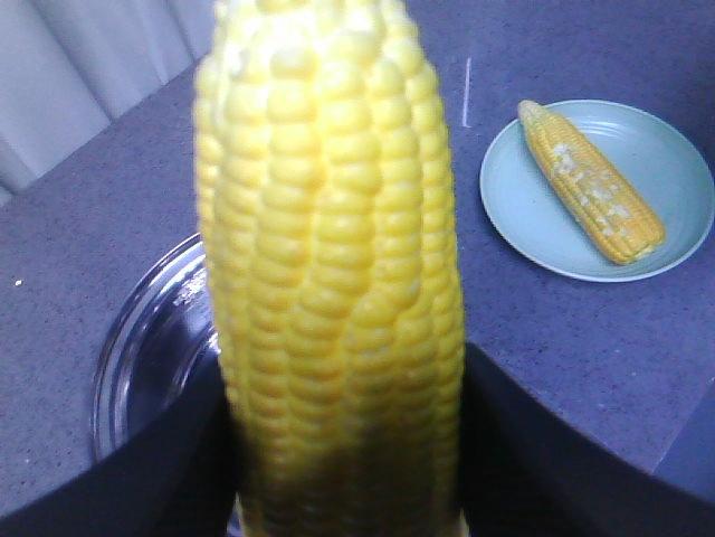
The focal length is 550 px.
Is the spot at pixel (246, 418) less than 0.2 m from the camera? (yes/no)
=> yes
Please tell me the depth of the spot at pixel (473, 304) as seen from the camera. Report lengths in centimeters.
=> The spot at pixel (473, 304) sits about 47.7 cm away.
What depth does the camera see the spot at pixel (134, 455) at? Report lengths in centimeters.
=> Somewhere near 7.7 cm.
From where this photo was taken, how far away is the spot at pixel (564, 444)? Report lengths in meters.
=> 0.079 m, roughly.
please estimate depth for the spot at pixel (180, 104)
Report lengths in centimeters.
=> The spot at pixel (180, 104) sits about 63.8 cm away.
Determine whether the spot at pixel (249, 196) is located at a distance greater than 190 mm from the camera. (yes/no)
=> no
